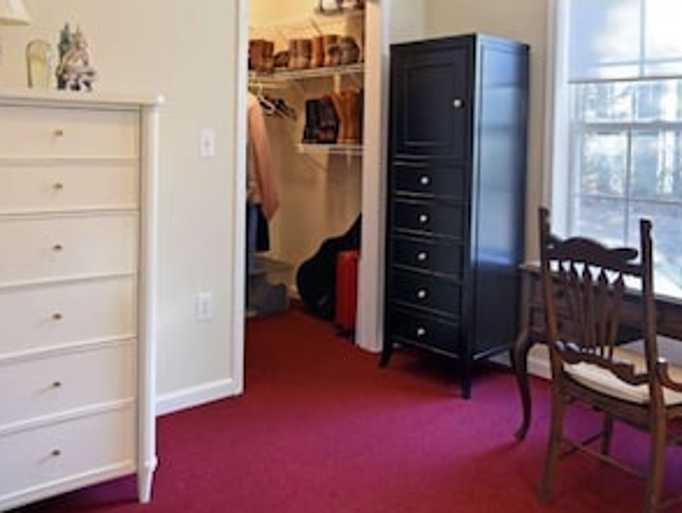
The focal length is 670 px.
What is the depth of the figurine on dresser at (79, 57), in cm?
233.2
